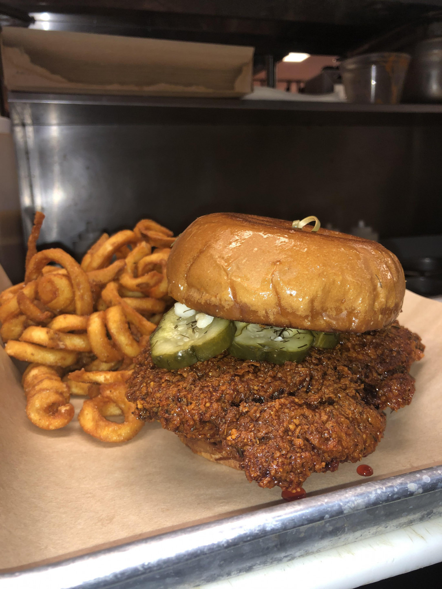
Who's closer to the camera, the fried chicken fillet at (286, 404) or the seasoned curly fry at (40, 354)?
The fried chicken fillet
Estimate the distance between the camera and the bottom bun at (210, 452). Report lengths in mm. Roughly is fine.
298 mm
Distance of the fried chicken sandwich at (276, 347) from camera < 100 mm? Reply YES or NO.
NO
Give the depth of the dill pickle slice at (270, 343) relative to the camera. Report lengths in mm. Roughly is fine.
285 mm
